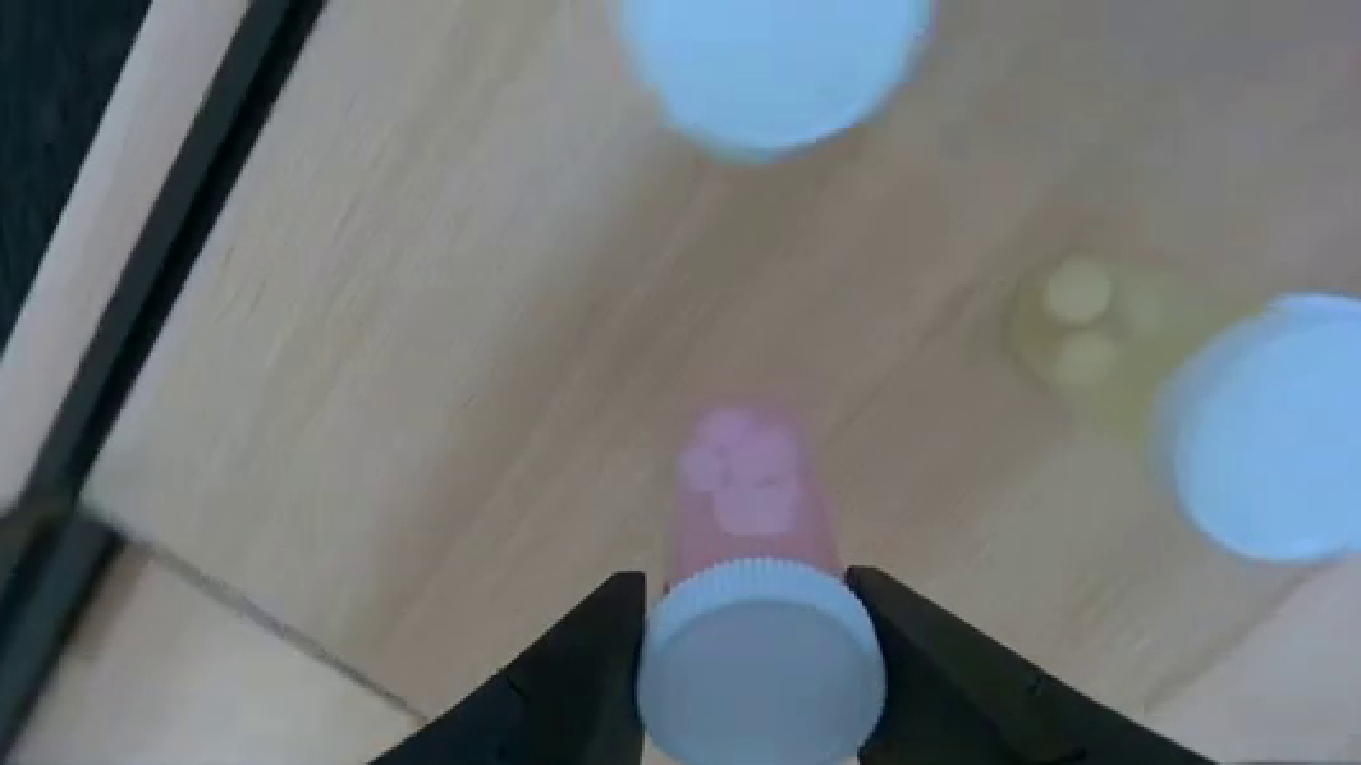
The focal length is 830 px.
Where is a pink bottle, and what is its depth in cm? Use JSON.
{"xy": [763, 666], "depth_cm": 8.6}
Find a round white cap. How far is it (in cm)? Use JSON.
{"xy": [768, 72], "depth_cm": 7.0}
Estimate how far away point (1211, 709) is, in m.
0.217
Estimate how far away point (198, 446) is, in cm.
15.3
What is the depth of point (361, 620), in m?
0.166
